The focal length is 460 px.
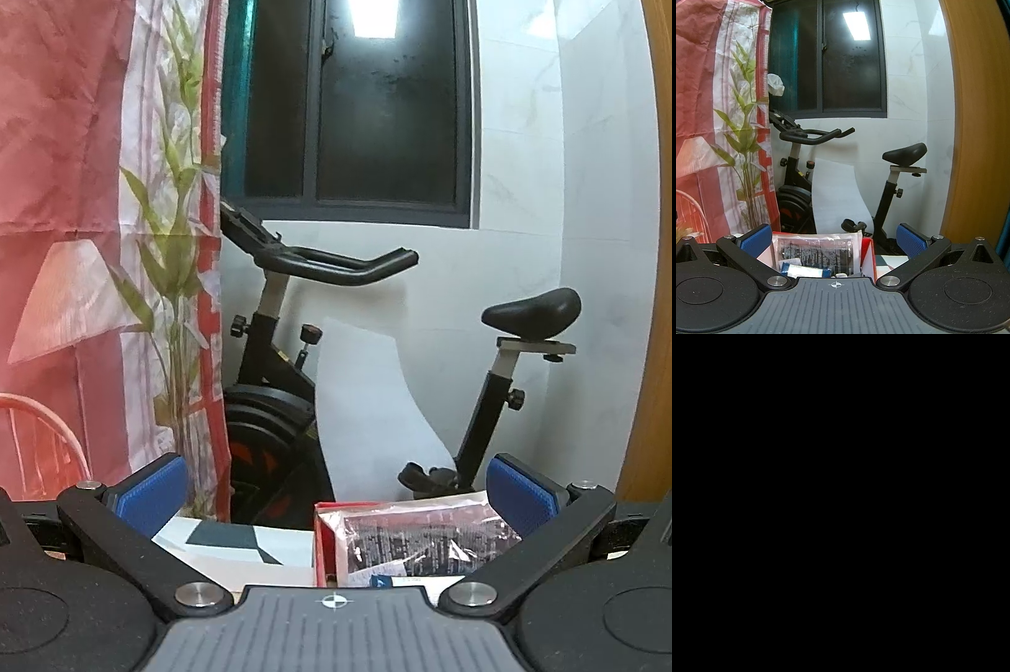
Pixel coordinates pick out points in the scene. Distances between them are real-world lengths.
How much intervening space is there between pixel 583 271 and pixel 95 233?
3.748ft

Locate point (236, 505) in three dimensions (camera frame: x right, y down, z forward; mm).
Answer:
(-265, 451, 1161)

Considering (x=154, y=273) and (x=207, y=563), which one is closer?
(x=207, y=563)

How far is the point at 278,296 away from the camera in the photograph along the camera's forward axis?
1.092 meters

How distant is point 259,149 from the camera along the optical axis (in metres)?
1.479

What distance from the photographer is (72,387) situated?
482 millimetres

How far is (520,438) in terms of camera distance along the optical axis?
139.0cm

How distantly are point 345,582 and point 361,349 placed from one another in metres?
0.774

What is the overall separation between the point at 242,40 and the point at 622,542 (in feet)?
5.925

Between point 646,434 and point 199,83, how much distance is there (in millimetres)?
1100

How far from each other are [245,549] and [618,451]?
2.608 feet

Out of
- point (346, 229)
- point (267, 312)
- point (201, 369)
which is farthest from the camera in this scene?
point (346, 229)

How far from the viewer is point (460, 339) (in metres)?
1.344

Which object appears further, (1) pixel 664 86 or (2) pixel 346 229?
(2) pixel 346 229

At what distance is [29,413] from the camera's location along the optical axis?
40.1 centimetres

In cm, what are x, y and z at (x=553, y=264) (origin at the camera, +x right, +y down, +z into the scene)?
(65.5, -22.0, 128.2)

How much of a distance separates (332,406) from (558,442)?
0.683 metres

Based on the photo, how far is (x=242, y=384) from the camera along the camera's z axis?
112.0 cm

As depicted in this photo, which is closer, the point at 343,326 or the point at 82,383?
the point at 82,383

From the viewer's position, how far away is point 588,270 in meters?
1.086

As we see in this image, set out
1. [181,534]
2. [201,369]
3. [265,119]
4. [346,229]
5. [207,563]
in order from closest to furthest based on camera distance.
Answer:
[207,563] < [181,534] < [201,369] < [346,229] < [265,119]

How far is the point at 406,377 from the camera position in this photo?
1365 mm

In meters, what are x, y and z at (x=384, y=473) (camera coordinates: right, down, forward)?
(0.115, 0.323, 1.053)
